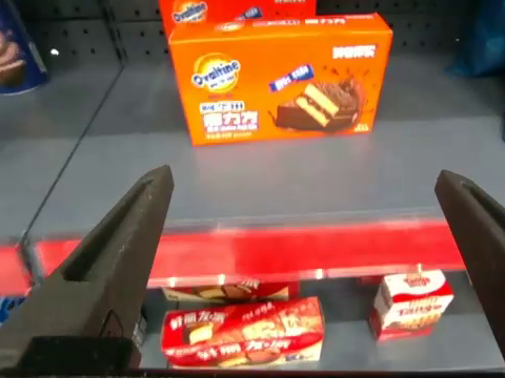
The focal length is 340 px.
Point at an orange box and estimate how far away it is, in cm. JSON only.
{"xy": [280, 78], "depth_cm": 27.7}
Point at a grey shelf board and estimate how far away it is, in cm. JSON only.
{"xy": [358, 177], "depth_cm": 28.4}
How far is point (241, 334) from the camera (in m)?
0.480
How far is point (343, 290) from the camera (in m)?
0.627
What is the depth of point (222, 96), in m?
0.283
